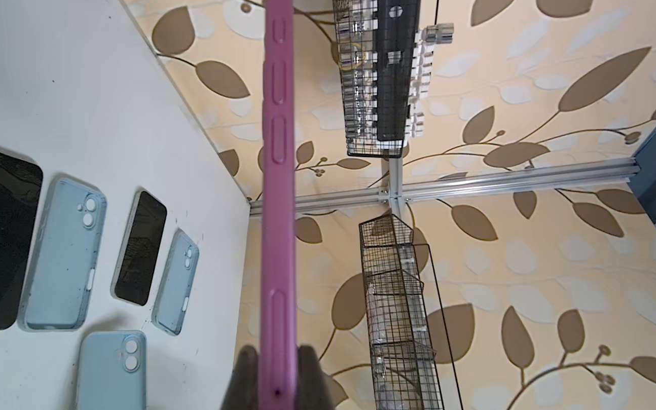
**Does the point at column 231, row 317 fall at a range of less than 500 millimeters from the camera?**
no

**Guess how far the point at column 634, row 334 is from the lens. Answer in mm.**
768 millimeters

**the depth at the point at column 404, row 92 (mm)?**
476 millimeters

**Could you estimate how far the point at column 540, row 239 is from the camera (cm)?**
87.9 centimeters

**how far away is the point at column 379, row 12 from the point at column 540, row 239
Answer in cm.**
70.5 centimeters

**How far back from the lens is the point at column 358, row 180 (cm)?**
93.7 centimeters

